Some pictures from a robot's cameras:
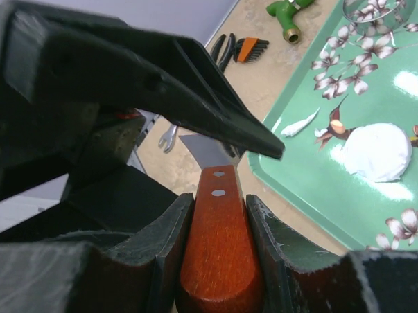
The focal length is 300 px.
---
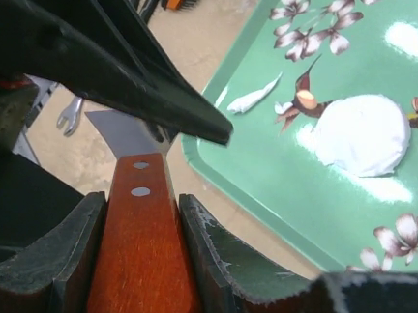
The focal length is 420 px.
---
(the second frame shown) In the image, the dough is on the right.
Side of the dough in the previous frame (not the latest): right.
